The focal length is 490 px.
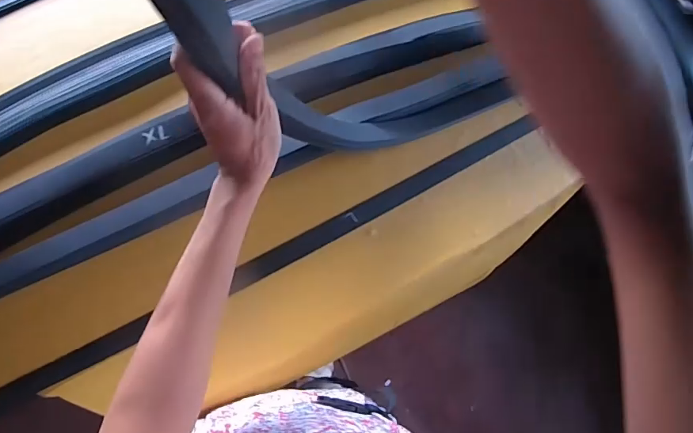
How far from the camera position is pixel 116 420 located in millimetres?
314

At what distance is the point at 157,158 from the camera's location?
2.006ft

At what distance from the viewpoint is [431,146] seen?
0.727 m

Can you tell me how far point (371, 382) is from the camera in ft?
4.801

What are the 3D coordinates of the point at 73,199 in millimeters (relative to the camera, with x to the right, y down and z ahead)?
(-349, -25, 559)

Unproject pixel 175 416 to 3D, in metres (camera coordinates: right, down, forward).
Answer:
(-0.127, 0.156, 0.339)

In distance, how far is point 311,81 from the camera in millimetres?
660

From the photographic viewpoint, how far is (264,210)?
0.614 meters

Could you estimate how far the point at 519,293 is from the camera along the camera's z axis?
131.0 centimetres

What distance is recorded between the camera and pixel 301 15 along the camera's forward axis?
0.712 metres

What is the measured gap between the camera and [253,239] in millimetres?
599
